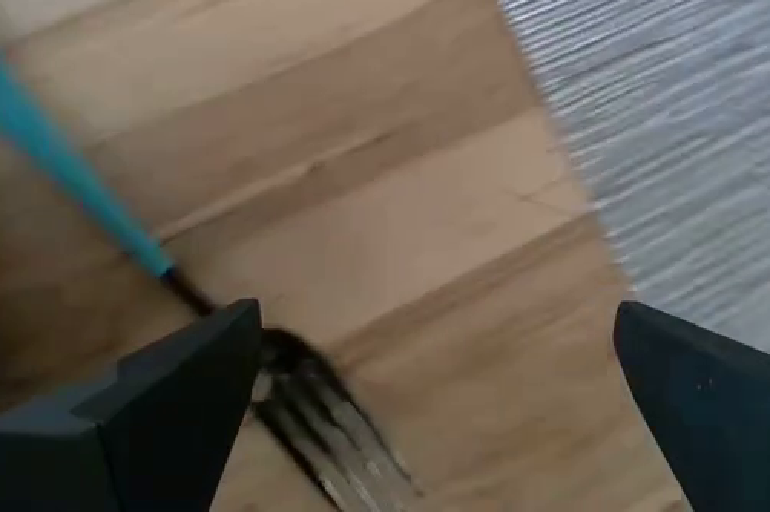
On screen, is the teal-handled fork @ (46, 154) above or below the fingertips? Above.
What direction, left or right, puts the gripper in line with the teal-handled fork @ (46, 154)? left
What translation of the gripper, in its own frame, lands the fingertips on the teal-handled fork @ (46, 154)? Left by 3.9 inches; up by 1.3 inches; forward by 1.0 inches.
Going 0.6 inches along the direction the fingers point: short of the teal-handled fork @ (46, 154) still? Yes.
